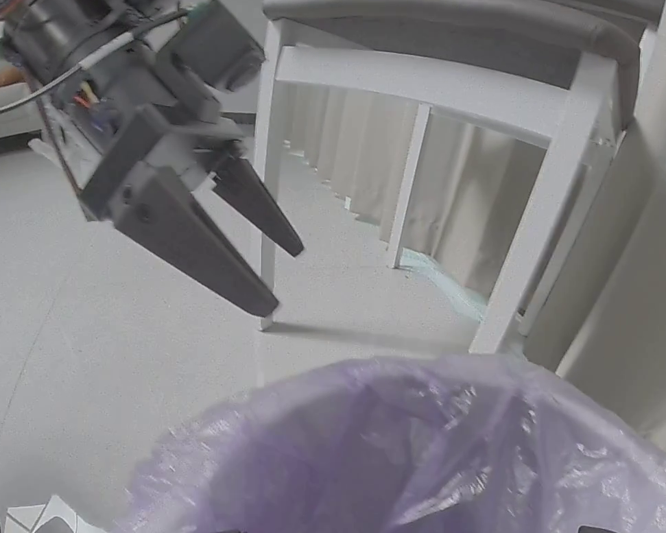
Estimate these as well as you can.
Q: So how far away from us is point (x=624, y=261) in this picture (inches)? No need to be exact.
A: About 11 inches.
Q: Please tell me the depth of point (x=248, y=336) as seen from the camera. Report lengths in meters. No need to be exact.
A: Around 0.56 meters.
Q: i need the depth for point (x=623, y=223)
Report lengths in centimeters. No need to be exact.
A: 36 centimeters, roughly.
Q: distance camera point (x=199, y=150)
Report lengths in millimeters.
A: Close to 185 millimeters.
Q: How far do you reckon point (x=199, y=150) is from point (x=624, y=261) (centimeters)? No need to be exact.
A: About 37 centimeters.
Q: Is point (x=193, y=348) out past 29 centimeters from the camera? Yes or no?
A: yes
